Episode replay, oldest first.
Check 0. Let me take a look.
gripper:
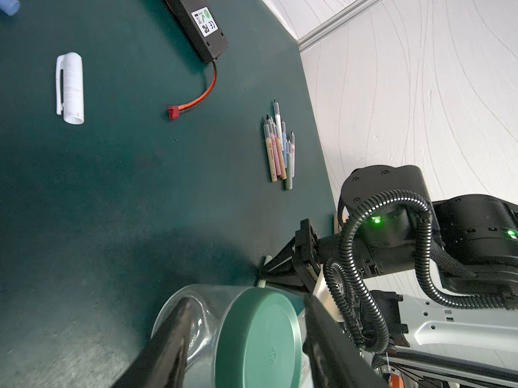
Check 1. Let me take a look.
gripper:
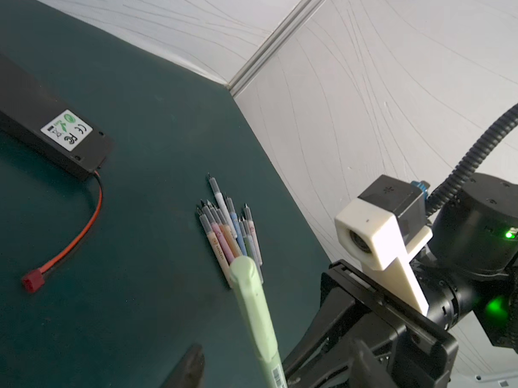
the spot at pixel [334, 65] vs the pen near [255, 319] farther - The spot at pixel [334, 65]
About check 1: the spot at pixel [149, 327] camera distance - 29.5 cm
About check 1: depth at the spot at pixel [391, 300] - 19.4 cm
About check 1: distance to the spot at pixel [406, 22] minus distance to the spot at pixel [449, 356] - 49.0 cm
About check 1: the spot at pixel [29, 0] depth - 43.1 cm
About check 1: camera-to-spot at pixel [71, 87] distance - 40.1 cm
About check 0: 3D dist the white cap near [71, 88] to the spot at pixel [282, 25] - 69.1 cm
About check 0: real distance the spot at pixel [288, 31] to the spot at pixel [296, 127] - 34.9 cm
